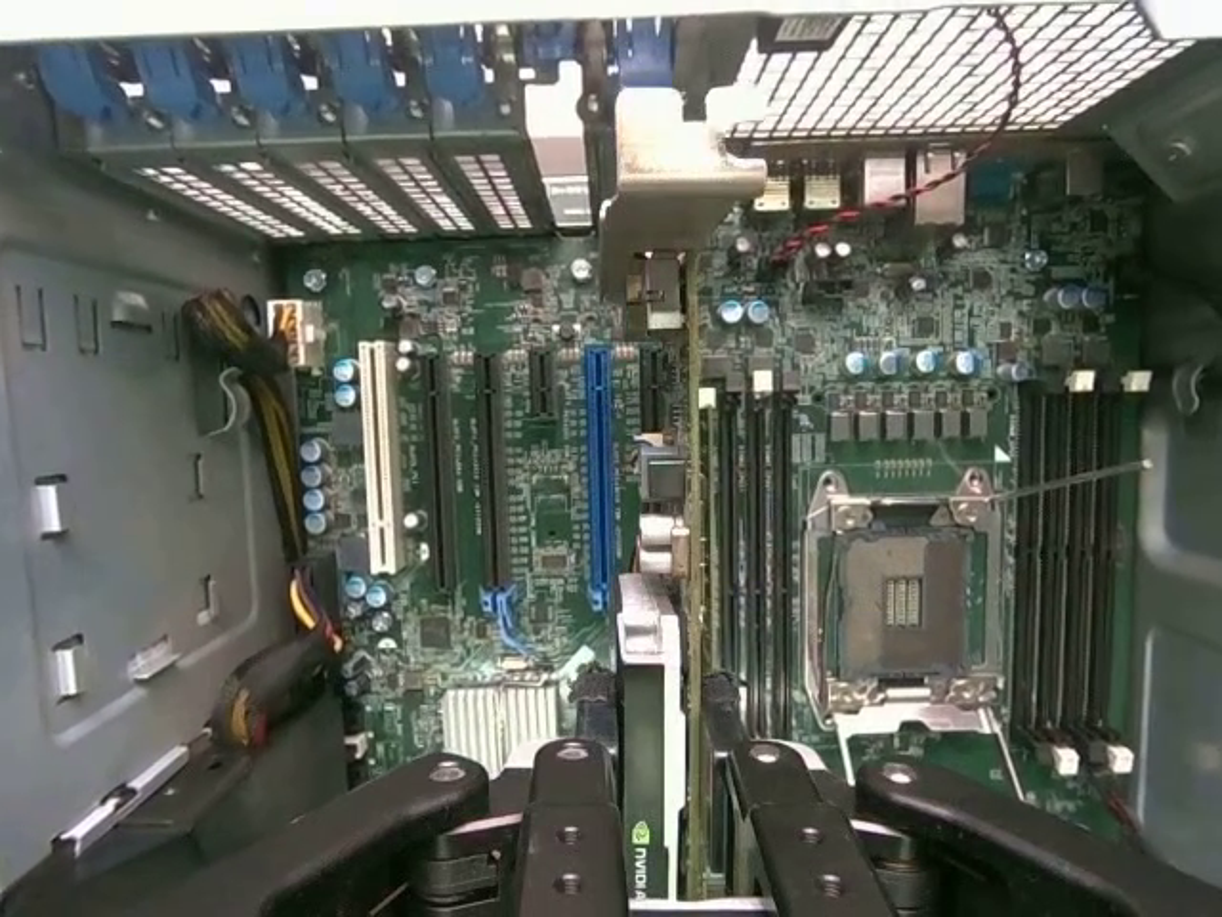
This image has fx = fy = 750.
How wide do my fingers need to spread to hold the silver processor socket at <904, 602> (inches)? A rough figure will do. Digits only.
3

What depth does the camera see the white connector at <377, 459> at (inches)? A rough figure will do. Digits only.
11

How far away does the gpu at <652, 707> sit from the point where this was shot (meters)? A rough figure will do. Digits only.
0.13

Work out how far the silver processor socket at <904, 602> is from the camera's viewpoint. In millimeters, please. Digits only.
290

